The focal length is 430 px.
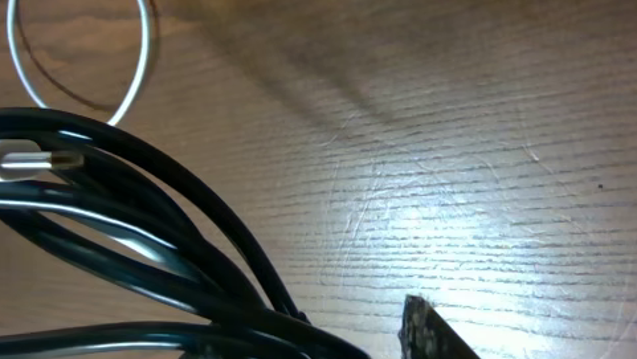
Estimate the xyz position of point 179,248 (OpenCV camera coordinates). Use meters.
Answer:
(-0.027, 0.013, 0.083)

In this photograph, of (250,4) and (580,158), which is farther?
(250,4)

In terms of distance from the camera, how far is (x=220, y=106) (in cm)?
21.3

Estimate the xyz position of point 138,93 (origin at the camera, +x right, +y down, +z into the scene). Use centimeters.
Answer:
(-9.5, -4.5, 22.8)

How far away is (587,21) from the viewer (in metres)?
0.15

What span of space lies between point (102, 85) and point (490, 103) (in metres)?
0.20

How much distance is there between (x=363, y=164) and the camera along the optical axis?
19.5cm

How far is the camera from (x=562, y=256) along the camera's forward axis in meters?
0.18

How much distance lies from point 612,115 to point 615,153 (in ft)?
0.05

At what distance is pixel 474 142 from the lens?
17.4cm

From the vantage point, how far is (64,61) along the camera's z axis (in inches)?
9.44

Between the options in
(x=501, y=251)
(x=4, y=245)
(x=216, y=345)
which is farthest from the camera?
(x=4, y=245)

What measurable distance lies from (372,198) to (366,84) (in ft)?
0.17

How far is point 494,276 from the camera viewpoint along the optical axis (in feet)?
0.62

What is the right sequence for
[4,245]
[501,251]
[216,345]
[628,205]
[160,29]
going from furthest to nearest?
[4,245], [160,29], [501,251], [628,205], [216,345]

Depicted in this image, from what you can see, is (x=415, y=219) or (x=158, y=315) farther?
(x=158, y=315)

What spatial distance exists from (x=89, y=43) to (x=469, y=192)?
20.7 cm

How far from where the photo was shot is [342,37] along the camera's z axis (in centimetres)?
17.9

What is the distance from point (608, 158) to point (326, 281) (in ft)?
0.46

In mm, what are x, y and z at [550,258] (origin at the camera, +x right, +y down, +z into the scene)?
(98, 34, 179)

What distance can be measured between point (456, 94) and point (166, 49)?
0.458 feet

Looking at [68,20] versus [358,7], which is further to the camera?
[68,20]

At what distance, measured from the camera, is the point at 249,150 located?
0.707ft
